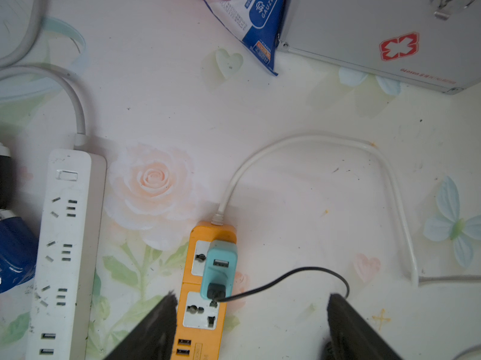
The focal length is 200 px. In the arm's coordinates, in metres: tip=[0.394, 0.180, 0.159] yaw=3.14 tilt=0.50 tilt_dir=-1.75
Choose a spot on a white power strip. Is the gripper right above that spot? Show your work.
White power strip: at (76, 173)
Spot straight below the gripper: (241, 236)
Error right in the image ≈ -0.170 m
Error up in the image ≈ 0.067 m
Image right, in the arm's axes = (cos(yaw), sin(yaw)) = (cos(3.14), sin(3.14)) = (-1.000, 0.002)
Image up, in the arm's axes = (-sin(yaw), cos(yaw)) = (-0.002, -1.000)
Move = error right · image right + error up · image up = -0.170 · (-1.000, 0.002) + 0.067 · (-0.002, -1.000) = (0.170, -0.067) m
New position = tip + move = (0.394, 0.180) + (0.170, -0.067) = (0.564, 0.113) m
Length of the move = √(0.170² + (-0.067)²) = 0.183 m
Lined up (within 0.02 m)? 0.183 ≥ 0.02, so no
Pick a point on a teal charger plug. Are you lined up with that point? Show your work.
Teal charger plug: at (220, 260)
Spot straight below the gripper: (241, 236)
Error right in the image ≈ -0.021 m
Error up in the image ≈ -0.004 m
Image right, in the arm's axes = (cos(yaw), sin(yaw)) = (cos(3.14), sin(3.14)) = (-1.000, 0.002)
Image up, in the arm's axes = (-sin(yaw), cos(yaw)) = (-0.002, -1.000)
Move = error right · image right + error up · image up = -0.021 · (-1.000, 0.002) + (-0.004) · (-0.002, -1.000) = (0.021, 0.004) m
New position = tip + move = (0.394, 0.180) + (0.021, 0.004) = (0.415, 0.184) m
Length of the move = √(0.021² + 0.004²) = 0.021 m
Lined up (within 0.02 m)? 0.021 ≥ 0.02, so no
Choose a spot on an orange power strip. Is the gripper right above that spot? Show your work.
Orange power strip: at (200, 314)
Spot straight below the gripper: (241, 236)
Error right in the image ≈ -0.044 m
Error up in the image ≈ -0.069 m
Image right, in the arm's axes = (cos(yaw), sin(yaw)) = (cos(3.14), sin(3.14)) = (-1.000, 0.002)
Image up, in the arm's axes = (-sin(yaw), cos(yaw)) = (-0.002, -1.000)
Move = error right · image right + error up · image up = -0.044 · (-1.000, 0.002) + (-0.069) · (-0.002, -1.000) = (0.044, 0.069) m
New position = tip + move = (0.394, 0.180) + (0.044, 0.069) = (0.438, 0.249) m
Length of the move = √(0.044² + 0.069²) = 0.082 m
Lined up (within 0.02 m)? 0.082 ≥ 0.02, so no
